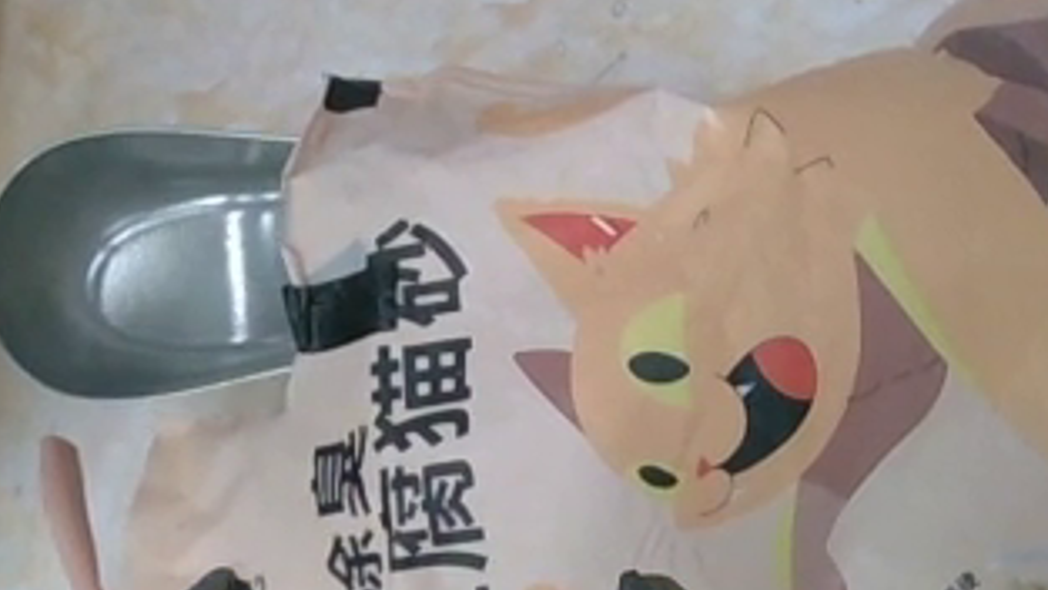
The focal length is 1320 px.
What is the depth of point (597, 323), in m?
0.304
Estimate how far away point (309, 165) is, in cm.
35.1
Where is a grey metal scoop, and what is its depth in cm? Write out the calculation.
Position in the image: (128, 256)
Edge pixels: (49, 151), (53, 385)
Apparent size = √((53 - 49)² + (385 - 151)²) = 234 px
Real size ≈ 6.9 cm
Distance = focal length × real size / apparent size = 1320 × 6.9 / 234 = 38.9 cm
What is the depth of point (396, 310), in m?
0.327
